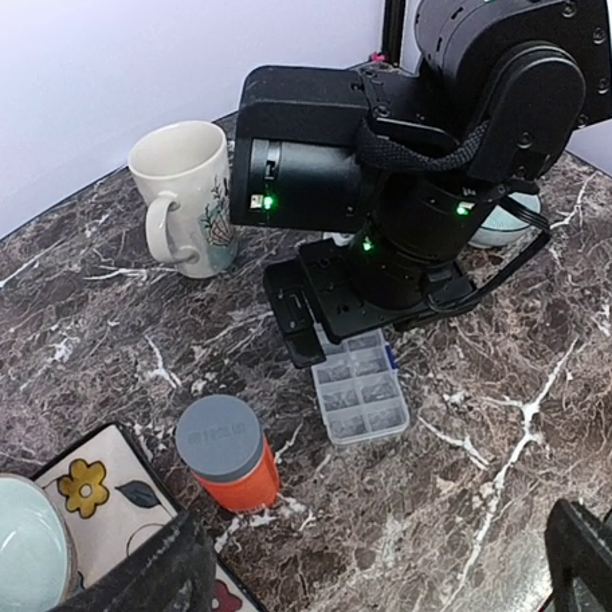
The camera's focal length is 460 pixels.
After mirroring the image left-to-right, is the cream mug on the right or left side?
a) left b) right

b)

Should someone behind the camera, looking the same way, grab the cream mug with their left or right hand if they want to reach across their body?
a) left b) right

b)

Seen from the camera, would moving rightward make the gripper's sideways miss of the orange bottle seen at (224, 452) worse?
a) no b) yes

b)

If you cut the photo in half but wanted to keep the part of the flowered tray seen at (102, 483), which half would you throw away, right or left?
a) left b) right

b)

